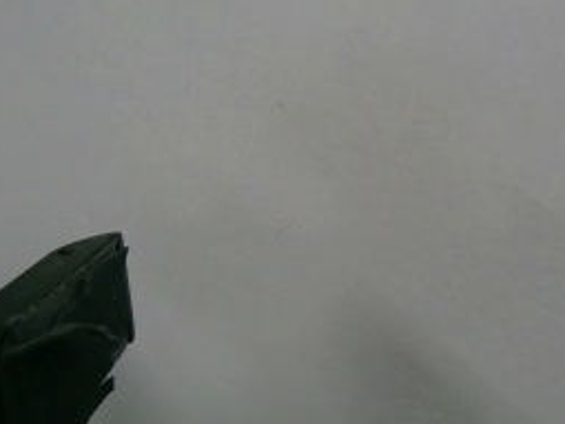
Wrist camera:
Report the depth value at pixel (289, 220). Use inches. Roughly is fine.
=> About 6 inches
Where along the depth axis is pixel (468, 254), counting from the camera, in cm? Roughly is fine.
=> About 15 centimeters
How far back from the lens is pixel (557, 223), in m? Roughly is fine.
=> About 0.15 meters
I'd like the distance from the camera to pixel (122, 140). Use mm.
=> About 181 millimeters
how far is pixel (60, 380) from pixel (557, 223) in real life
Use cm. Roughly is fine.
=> About 15 centimeters
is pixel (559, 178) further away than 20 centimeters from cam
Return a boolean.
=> False
